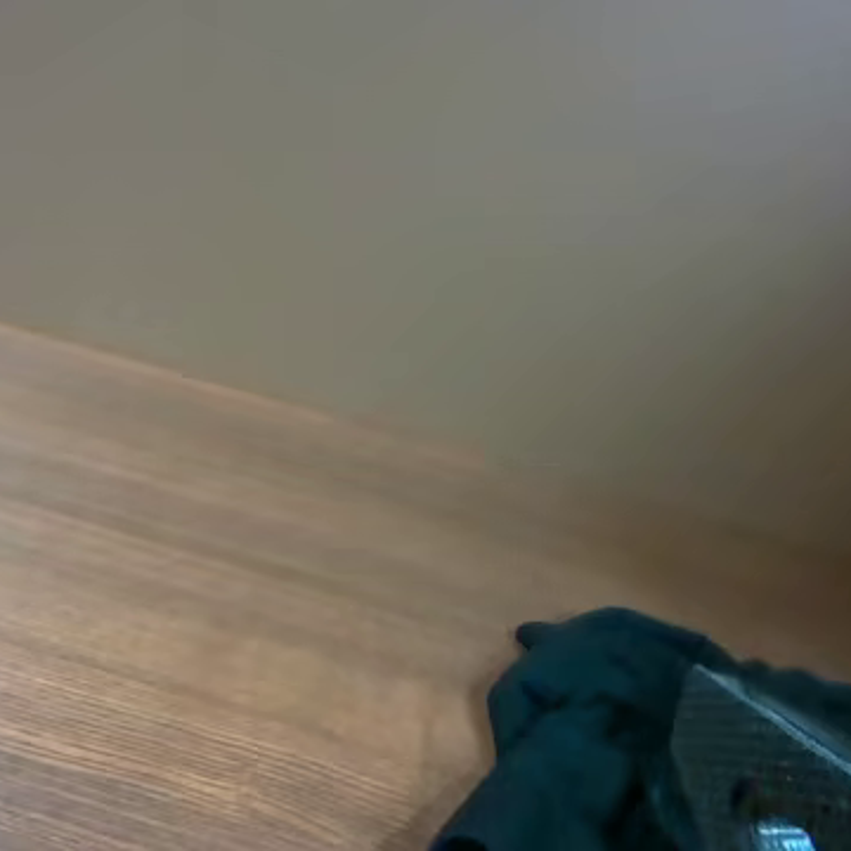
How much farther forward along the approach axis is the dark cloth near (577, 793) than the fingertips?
14.8 cm
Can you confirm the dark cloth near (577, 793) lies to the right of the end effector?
yes
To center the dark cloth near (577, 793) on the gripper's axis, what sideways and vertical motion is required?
10.1 cm right, 19.4 cm down
